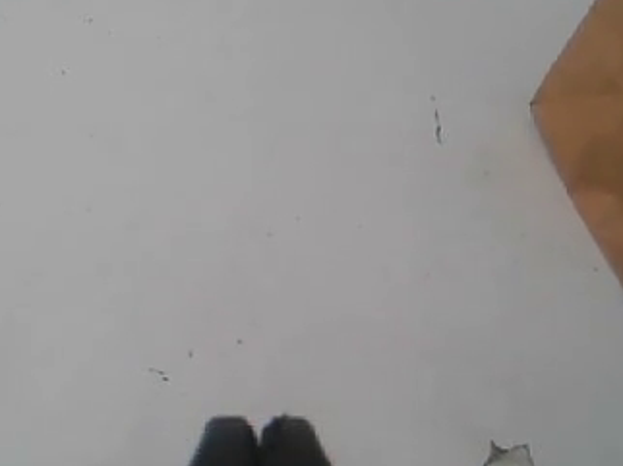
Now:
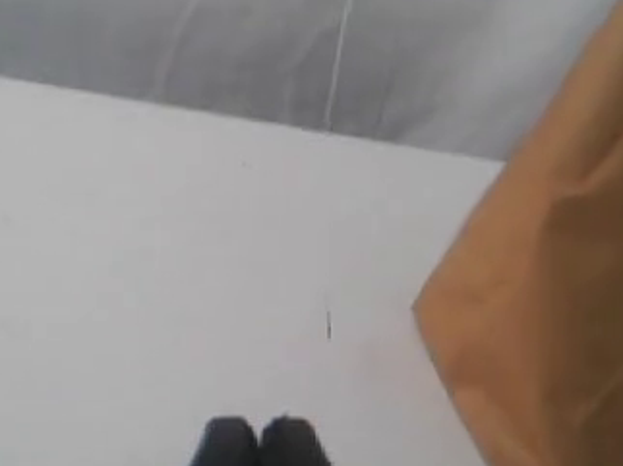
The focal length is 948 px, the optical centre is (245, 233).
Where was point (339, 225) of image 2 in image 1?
[445, 16]
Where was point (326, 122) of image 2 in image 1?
out of view
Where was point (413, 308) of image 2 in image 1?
[532, 103]
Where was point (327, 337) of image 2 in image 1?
[435, 139]
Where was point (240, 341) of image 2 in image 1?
[340, 147]
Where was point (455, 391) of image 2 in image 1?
[579, 193]
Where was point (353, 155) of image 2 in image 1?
out of view
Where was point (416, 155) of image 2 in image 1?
out of view
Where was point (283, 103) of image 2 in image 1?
out of view
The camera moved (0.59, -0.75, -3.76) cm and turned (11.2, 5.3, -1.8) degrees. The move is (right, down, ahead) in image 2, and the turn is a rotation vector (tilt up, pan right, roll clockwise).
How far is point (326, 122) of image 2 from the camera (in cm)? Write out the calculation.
Same point in image 1: out of view, so can't triangulate
Depth ~ 85.4 cm
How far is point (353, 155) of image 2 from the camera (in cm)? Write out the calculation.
Same point in image 1: out of view, so can't triangulate
Depth ~ 73.4 cm
